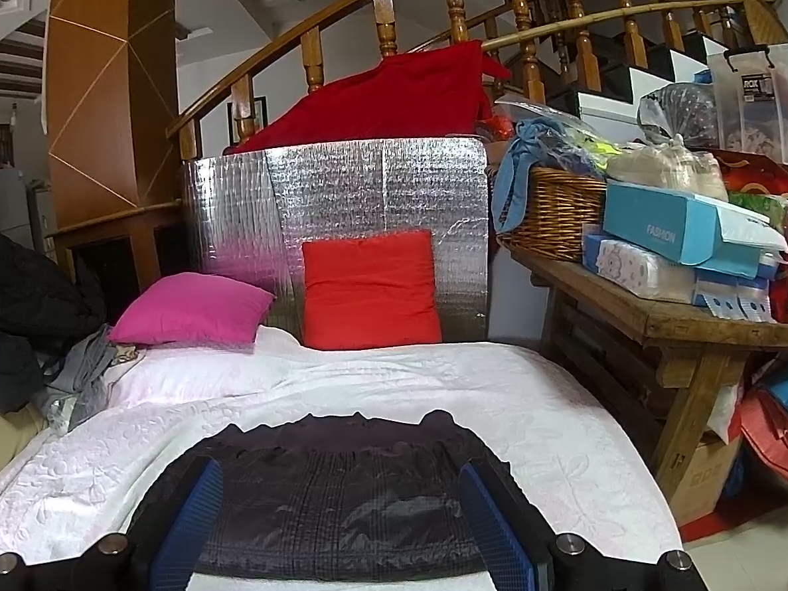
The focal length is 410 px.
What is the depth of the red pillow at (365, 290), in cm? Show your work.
True span ≈ 39.9 cm
Edges: (305, 296), (434, 285)
Span in pixels = √((434 − 305)² + (296 − 285)²) = 129 px
Distance = focal length × true span / span in pixels = 410 × 39.9 / 129 = 126.8 cm
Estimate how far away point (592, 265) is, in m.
0.741
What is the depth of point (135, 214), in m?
1.109
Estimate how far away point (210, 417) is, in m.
0.837
